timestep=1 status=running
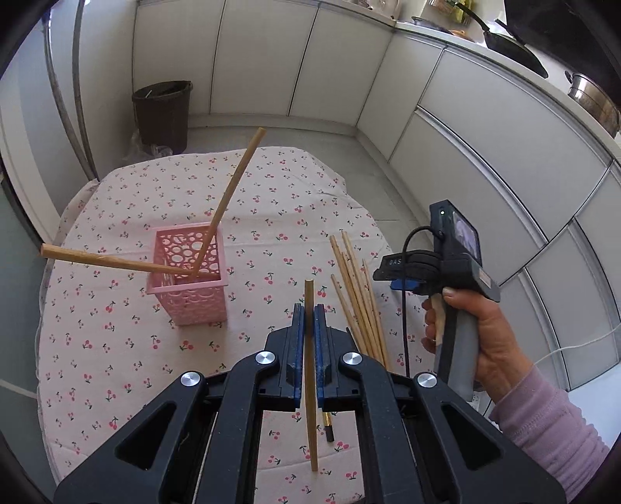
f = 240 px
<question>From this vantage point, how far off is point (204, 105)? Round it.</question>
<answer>Close to 35 in.</answer>
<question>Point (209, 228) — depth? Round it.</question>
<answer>Its depth is about 9 in.</answer>
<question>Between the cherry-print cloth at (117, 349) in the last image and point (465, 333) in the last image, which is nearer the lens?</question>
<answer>Should be point (465, 333) in the last image.</answer>
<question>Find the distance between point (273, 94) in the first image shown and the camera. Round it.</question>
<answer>Roughly 38 in from the viewpoint.</answer>
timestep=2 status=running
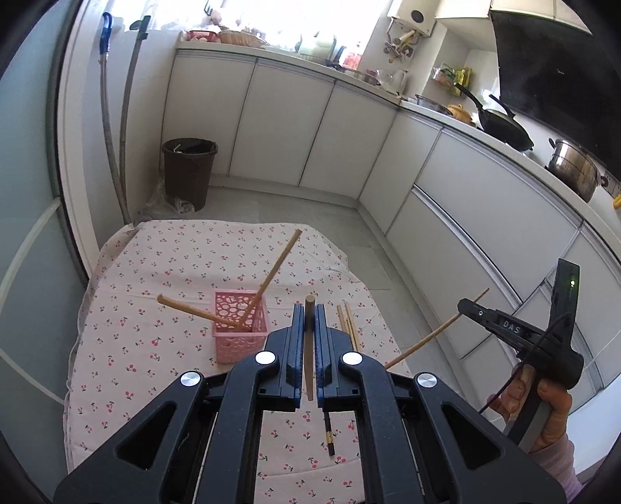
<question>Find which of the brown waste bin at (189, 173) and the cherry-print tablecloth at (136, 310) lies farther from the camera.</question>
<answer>The brown waste bin, it's more distant.</answer>
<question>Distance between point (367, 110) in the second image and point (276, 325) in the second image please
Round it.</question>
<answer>About 47 in, straight-line.</answer>
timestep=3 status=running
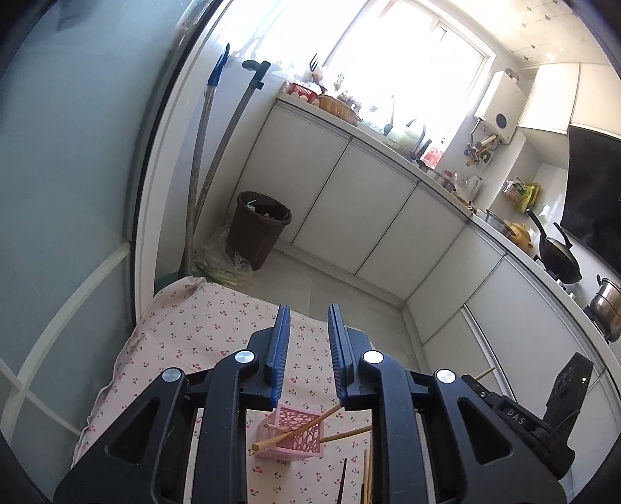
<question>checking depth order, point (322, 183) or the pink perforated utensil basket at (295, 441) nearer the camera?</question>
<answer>It's the pink perforated utensil basket at (295, 441).</answer>
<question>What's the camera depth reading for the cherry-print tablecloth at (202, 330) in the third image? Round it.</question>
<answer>Roughly 17 in.</answer>
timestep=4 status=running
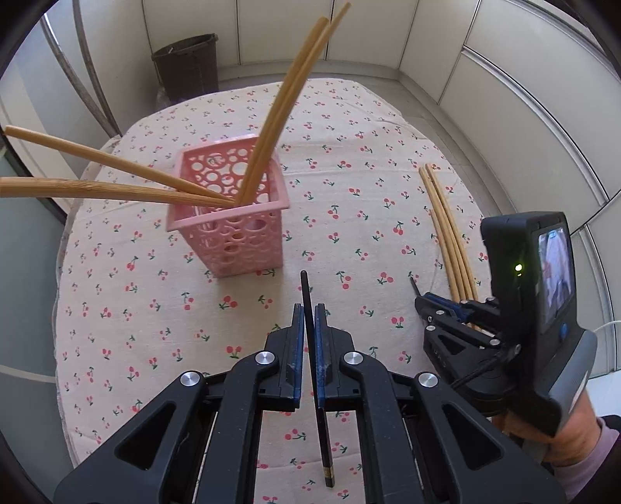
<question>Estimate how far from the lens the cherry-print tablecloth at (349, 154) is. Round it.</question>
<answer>12 in or so.</answer>
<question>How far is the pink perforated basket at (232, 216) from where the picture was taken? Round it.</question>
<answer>Close to 5 in.</answer>
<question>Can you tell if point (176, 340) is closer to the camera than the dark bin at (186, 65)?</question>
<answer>Yes.</answer>
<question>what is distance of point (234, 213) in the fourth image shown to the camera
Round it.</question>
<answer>Looks like 5 in.</answer>
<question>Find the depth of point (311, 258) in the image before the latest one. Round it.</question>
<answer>Maybe 53 in.</answer>
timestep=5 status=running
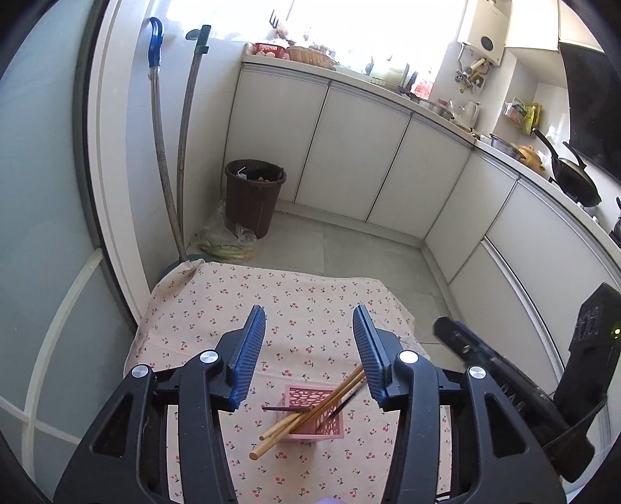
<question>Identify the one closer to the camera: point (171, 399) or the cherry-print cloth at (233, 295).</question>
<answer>Point (171, 399) is closest.</answer>
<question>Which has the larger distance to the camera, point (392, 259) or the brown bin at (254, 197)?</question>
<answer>Point (392, 259), I'd say.</answer>
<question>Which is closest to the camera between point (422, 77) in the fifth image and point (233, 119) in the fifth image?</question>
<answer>It looks like point (233, 119) in the fifth image is nearer.</answer>
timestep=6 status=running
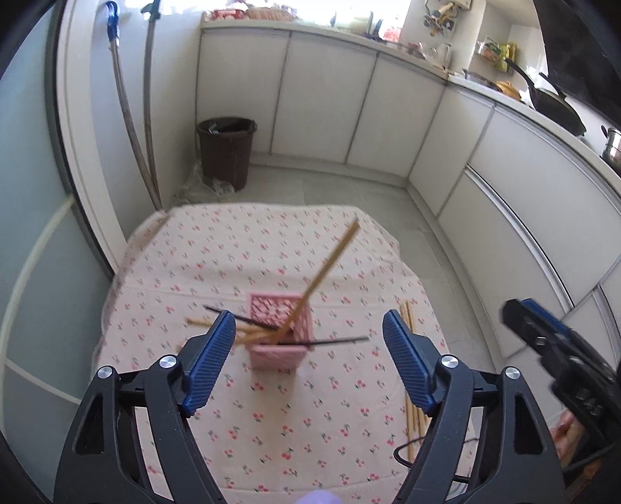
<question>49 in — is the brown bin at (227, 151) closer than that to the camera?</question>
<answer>Yes.</answer>
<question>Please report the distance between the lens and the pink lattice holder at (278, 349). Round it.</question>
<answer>The depth is 9 in.</answer>
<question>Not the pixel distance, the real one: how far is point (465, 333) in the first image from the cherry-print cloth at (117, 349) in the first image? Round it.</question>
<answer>Around 15 in, point to point.</answer>
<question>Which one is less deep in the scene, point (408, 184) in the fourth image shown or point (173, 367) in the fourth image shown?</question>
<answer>Point (173, 367) in the fourth image shown, by the look of it.</answer>
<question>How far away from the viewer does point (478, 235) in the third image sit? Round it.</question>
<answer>It's roughly 41 in from the lens.</answer>
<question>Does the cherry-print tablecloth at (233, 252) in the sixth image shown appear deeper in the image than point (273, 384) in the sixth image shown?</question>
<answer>Yes.</answer>
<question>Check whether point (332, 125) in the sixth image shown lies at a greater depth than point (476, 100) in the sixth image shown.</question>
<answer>Yes.</answer>
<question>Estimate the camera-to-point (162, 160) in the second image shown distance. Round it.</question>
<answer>Close to 39 in.</answer>
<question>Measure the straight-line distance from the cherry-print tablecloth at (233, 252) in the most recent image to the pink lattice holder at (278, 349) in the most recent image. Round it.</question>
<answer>That's roughly 10 in.</answer>
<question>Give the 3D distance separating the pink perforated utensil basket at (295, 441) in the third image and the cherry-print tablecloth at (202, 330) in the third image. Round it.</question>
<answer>roughly 11 in</answer>
